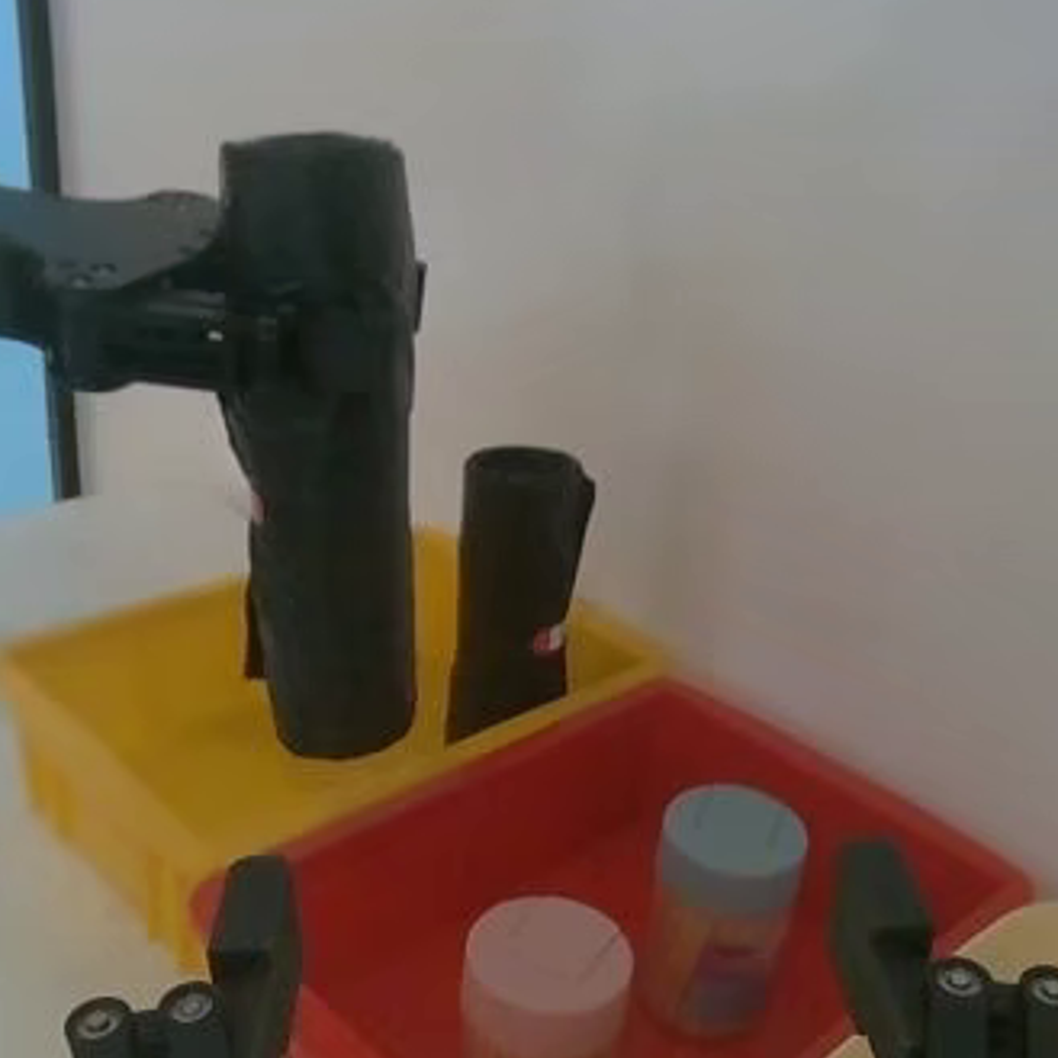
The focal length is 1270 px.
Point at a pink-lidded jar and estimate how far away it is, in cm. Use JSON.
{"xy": [548, 963], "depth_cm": 36.7}
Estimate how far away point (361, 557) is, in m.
0.349
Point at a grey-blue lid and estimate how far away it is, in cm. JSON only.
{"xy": [734, 844], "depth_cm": 42.5}
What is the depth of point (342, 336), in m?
0.315
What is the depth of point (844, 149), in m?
0.449
